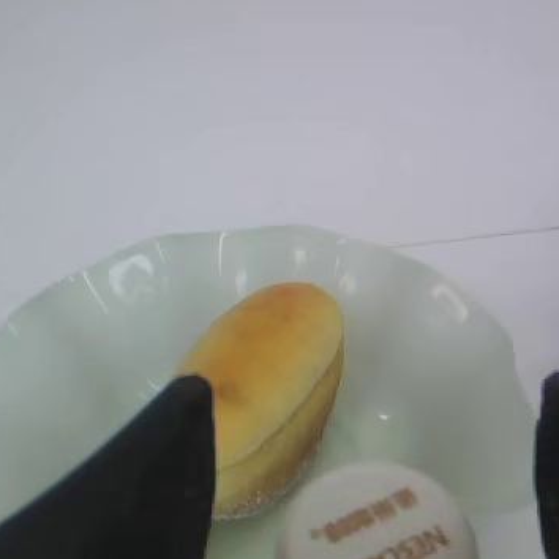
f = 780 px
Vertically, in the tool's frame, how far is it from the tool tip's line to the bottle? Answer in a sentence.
The tool-frame vertical offset from the gripper line to the bottle comes out to 0.013 m down.
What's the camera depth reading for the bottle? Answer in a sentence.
The distance between the lens and the bottle is 0.115 m.
